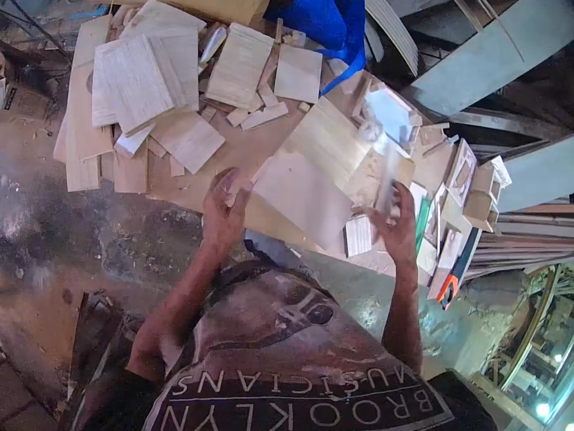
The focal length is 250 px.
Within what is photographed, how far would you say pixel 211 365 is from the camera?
197 millimetres

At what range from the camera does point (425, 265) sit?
0.783m

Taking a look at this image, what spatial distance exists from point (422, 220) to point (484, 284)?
8.726 feet

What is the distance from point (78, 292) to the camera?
108.6 cm

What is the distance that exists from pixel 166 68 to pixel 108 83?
5.10 inches

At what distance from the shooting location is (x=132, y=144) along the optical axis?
424 millimetres

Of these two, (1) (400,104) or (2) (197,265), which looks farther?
(1) (400,104)

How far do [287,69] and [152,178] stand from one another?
0.407 meters

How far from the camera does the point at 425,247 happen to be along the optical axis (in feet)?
2.521

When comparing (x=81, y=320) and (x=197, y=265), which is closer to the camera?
(x=197, y=265)

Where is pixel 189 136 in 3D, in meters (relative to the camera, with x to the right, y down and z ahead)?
(-0.203, -0.169, 0.475)

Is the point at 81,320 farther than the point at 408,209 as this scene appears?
Yes

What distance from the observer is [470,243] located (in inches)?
34.94

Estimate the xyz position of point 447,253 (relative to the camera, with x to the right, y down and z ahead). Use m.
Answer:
(0.627, 0.140, 0.797)

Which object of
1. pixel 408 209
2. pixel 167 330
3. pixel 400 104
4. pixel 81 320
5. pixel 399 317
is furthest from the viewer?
pixel 81 320

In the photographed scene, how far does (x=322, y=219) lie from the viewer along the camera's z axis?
1.746 feet

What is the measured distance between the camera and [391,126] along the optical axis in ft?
2.127

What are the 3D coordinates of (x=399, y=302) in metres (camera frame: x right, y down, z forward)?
(0.204, 0.153, 0.389)

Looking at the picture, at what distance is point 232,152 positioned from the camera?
0.542 meters

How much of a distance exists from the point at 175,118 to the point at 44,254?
59.08 inches

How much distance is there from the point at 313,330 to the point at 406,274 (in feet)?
0.703

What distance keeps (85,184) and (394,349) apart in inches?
28.07

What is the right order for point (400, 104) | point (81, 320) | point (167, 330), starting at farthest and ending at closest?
point (81, 320) → point (400, 104) → point (167, 330)
